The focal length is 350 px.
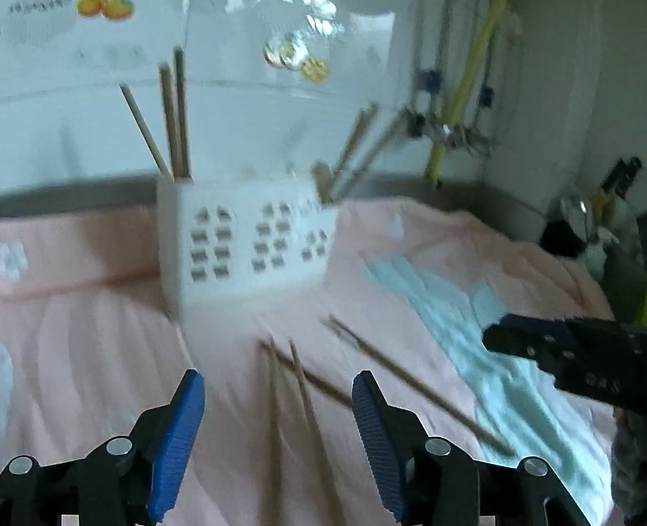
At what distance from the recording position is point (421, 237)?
0.607 metres

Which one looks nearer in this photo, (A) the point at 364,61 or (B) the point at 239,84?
(B) the point at 239,84

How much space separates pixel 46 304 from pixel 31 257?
2.27 inches

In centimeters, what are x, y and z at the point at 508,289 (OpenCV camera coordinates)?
(30.5, 3.8, 51.6)

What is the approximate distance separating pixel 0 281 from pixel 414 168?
2.127ft

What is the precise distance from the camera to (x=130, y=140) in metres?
0.337

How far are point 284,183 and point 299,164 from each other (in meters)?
0.180

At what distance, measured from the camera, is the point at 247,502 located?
0.585 ft

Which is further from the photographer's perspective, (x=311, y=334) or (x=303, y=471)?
(x=311, y=334)

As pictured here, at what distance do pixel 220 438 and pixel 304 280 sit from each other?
0.700 feet

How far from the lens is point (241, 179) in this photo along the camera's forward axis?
11.25 inches

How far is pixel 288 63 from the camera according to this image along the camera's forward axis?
1.295ft

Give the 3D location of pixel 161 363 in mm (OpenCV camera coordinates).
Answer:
(-136, 85, 264)

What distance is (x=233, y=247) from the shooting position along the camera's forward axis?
0.312 meters

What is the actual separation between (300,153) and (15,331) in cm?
41.6

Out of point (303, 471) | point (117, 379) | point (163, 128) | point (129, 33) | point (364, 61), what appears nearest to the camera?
point (303, 471)

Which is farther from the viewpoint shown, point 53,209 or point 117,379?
point 53,209

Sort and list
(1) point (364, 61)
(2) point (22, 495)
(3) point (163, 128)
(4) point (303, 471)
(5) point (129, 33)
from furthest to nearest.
(1) point (364, 61), (3) point (163, 128), (5) point (129, 33), (4) point (303, 471), (2) point (22, 495)

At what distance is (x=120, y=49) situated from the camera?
279 millimetres

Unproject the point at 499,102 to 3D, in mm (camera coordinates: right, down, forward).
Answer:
(395, -354, 642)

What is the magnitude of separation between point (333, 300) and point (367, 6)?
0.418m

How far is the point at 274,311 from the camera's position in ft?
1.198

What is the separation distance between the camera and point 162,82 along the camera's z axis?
7.44 inches
